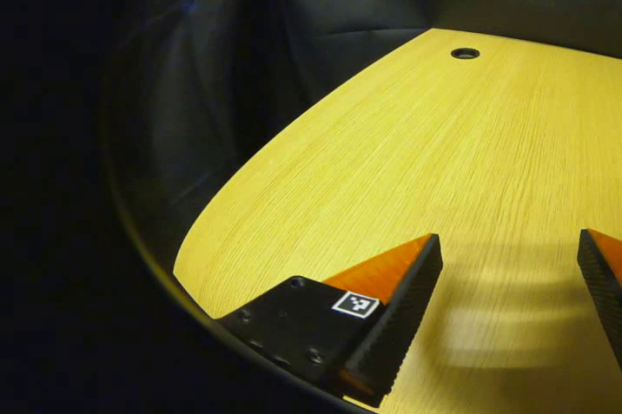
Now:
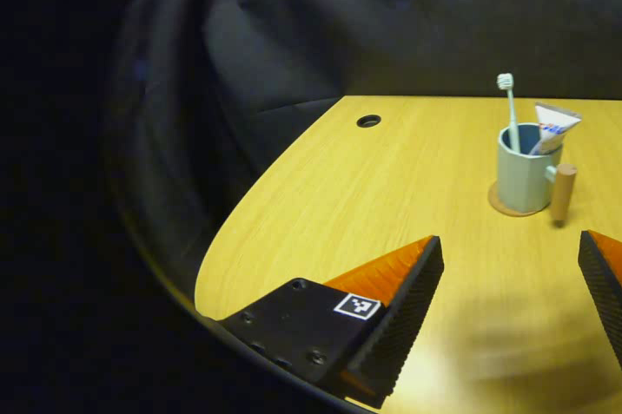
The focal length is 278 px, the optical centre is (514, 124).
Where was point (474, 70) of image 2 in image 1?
[588, 23]
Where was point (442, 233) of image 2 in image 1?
[581, 191]
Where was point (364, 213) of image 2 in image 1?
[469, 155]
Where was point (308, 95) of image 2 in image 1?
[391, 22]
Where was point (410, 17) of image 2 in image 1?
out of view
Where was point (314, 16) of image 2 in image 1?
out of view
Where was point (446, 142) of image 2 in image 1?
[563, 92]
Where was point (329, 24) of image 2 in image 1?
out of view
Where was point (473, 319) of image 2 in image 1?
out of view
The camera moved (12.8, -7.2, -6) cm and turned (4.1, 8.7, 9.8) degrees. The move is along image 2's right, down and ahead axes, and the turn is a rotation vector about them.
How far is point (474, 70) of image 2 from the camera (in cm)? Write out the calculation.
In image 1: (588, 23)
Lens distortion: too large to triangulate
Depth by eye ≈ 61.1 cm
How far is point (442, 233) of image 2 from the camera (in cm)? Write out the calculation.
In image 1: (581, 191)
Lens distortion: too large to triangulate
Depth by eye ≈ 31.6 cm
